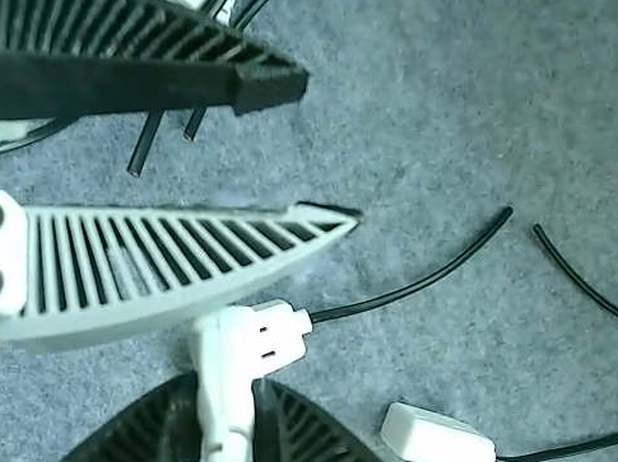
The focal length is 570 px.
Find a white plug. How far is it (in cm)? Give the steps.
Position in the image: (430, 439)
Endpoints: (382, 425), (495, 457)
Size in the image = √((495 - 382)² + (457 - 425)²) = 117 px
True size ≈ 5.6 cm
Depth = focal length · true size / size in the image = 570 · 5.6 / 117 = 27.3 cm
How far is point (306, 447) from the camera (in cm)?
10.4
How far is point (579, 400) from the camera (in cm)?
33.1
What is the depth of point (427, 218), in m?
0.308
